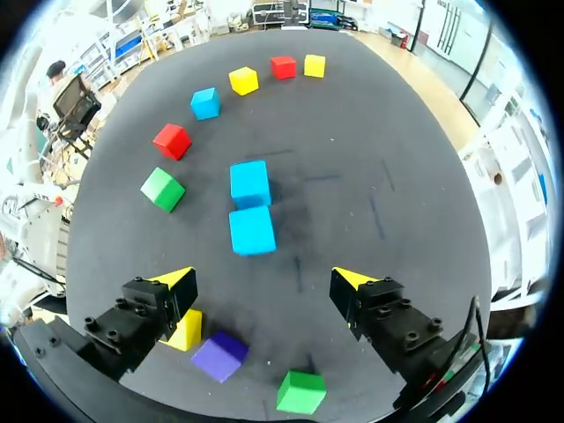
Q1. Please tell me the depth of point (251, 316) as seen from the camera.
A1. 0.134 m.

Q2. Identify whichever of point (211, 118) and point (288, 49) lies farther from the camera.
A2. Point (288, 49).

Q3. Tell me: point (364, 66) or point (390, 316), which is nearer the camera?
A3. Point (390, 316).

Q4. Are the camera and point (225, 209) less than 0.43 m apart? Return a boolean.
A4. True

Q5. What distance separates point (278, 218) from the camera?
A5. 0.165 m.

